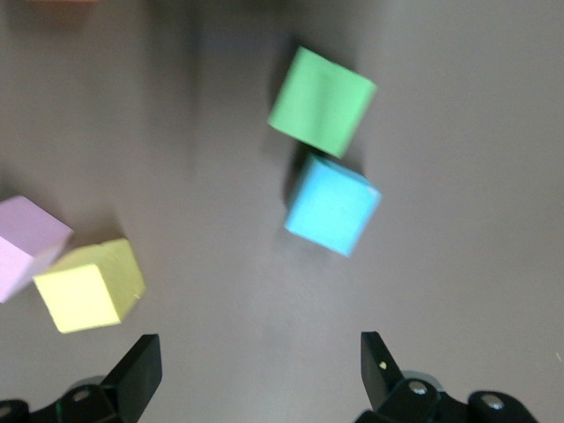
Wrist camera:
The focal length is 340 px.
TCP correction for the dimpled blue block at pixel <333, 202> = 5.2 cm to the right; 5.5 cm up
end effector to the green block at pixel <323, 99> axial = 10.6 cm
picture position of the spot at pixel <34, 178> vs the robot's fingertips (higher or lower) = higher
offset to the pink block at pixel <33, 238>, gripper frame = 21.2 cm to the left; 2.1 cm up; 14.4 cm forward
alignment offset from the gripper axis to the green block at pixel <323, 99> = 4.1 cm to the right; 13.3 cm up
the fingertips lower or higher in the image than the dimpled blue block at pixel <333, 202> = lower
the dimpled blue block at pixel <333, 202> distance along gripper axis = 12.0 cm
